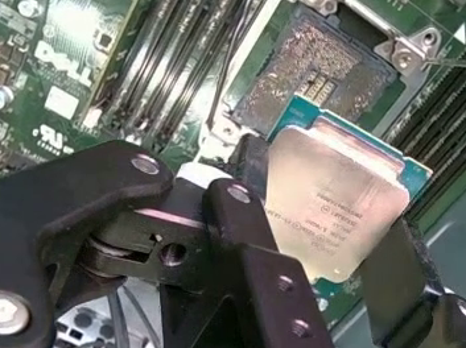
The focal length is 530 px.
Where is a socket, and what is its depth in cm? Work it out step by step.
Location: (313, 63)
Edge pixels: (265, 61), (373, 126)
Size in pixels = √((373 - 265)² + (126 - 61)²) = 126 px
Physical size ≈ 5.7 cm
Distance from the camera = focal length × physical size / size in pixels = 530 × 5.7 / 126 = 24.0 cm
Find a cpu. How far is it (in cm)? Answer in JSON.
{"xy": [333, 211], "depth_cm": 15.0}
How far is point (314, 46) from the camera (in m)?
0.222
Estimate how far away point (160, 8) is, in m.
0.214
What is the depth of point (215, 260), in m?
0.097
